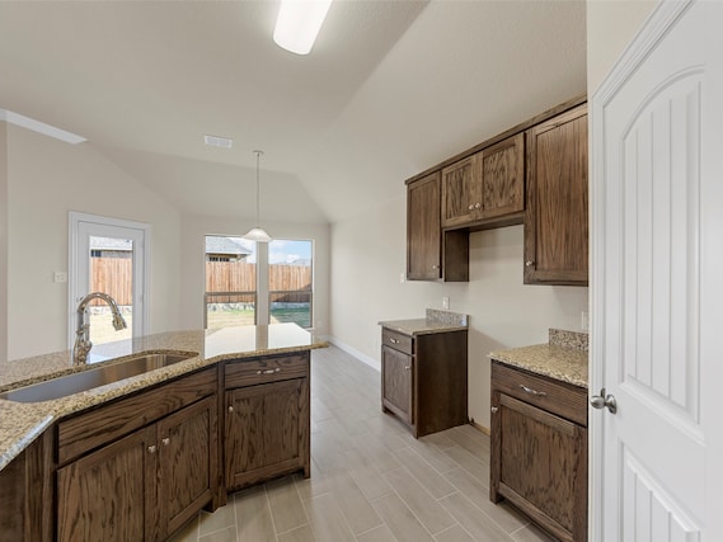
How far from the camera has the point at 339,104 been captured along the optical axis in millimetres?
2691

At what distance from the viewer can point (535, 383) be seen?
1647 mm

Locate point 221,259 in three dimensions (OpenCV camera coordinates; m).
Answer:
(-2.55, -0.21, 5.73)

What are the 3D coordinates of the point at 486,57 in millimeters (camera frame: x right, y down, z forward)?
(769, -1314, 1887)

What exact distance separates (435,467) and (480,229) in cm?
195

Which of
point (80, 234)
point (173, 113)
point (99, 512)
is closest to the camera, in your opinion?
point (99, 512)

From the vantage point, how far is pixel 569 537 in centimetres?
147

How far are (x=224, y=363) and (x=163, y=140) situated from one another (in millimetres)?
2984

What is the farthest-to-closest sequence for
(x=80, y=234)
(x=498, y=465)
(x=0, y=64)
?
(x=80, y=234)
(x=0, y=64)
(x=498, y=465)

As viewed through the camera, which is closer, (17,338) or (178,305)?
(17,338)

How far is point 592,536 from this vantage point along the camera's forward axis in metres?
1.17

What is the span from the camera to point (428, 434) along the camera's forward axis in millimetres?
2701

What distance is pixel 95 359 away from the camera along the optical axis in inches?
66.5

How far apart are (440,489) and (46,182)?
4678mm

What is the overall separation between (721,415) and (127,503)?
80.9 inches

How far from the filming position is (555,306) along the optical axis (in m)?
2.15

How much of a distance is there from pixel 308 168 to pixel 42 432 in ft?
12.8

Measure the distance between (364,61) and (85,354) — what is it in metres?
2.45

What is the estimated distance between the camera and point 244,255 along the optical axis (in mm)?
5835

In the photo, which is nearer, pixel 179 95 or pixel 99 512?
pixel 99 512

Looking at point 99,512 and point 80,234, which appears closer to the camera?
point 99,512

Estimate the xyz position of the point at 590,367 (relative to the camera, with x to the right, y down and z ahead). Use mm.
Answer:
(905, 382, 1200)

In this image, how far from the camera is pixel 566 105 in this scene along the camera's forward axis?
67.4 inches
